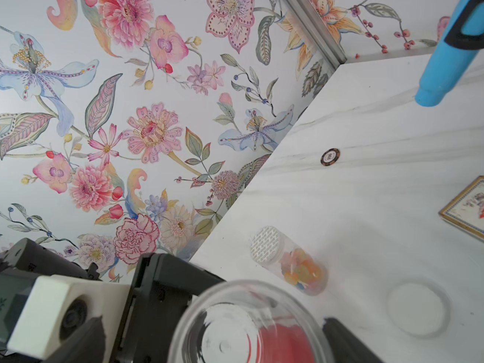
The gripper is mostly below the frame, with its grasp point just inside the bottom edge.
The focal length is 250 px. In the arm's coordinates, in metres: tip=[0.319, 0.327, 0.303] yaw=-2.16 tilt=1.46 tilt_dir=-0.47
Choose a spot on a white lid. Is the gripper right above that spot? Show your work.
White lid: at (268, 240)
Spot straight below the gripper: (214, 336)
Offset right in the image ≈ -0.064 m (measured parallel to the ground, though from here the point appears right of the landing spot)
Offset up in the image ≈ 0.205 m
Image right, in the arm's axes = (cos(yaw), sin(yaw)) = (cos(-2.16), sin(-2.16)) = (-0.556, -0.831)
Image up, in the arm's axes = (-sin(yaw), cos(yaw)) = (0.831, -0.556)
Move = offset right × image right + offset up × image up = -0.064 × (-0.556, -0.831) + 0.205 × (0.831, -0.556) = (0.206, -0.061) m
Target = tip + move = (0.319, 0.327) + (0.206, -0.061) = (0.525, 0.266) m
Length of the move = √(0.206² + (-0.061)²) = 0.215 m
Lined up (within 0.02 m)? 0.215 ≥ 0.02, so no
